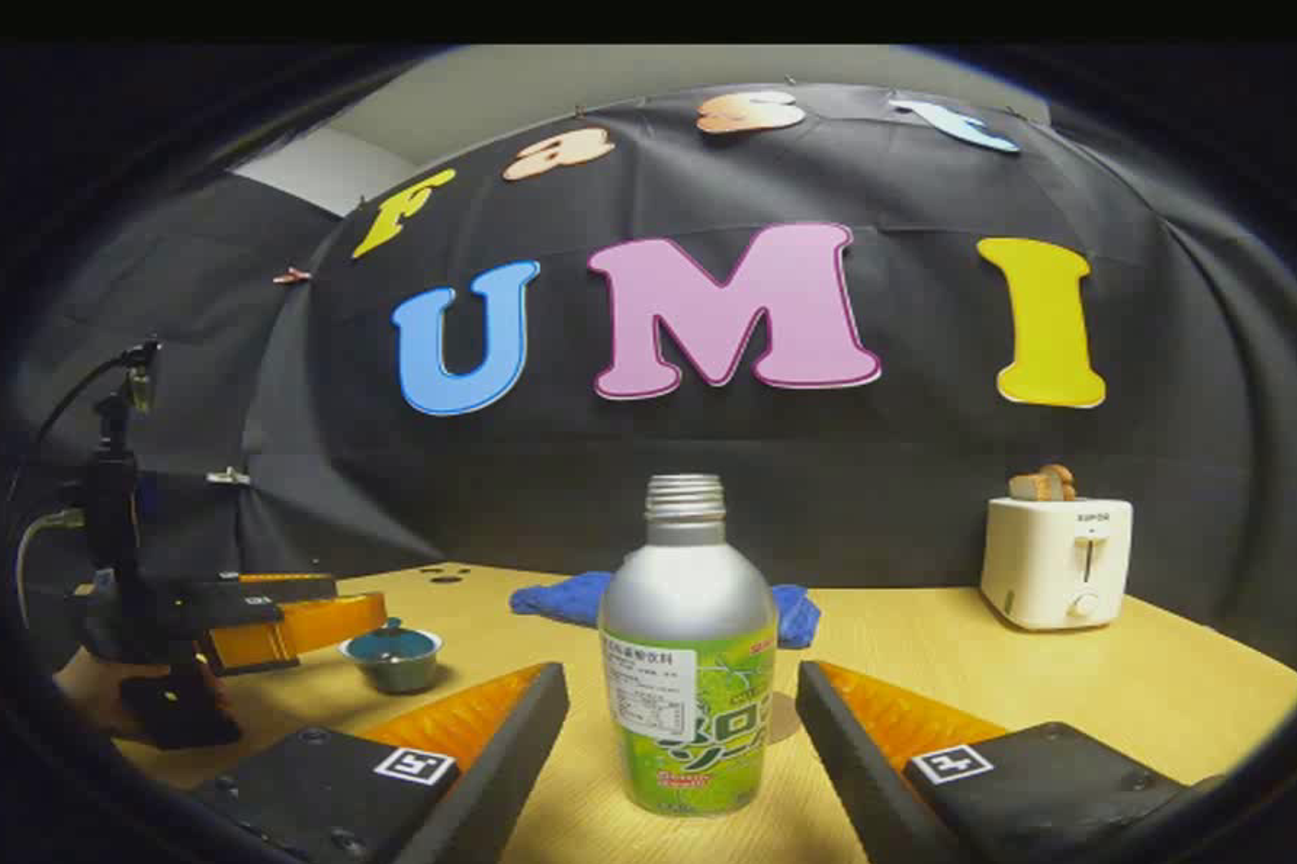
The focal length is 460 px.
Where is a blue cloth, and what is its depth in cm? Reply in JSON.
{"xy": [567, 600], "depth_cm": 51.6}
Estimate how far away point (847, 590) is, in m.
0.580
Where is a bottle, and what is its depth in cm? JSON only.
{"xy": [689, 607], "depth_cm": 14.8}
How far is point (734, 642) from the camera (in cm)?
14.8
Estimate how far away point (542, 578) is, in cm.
69.2
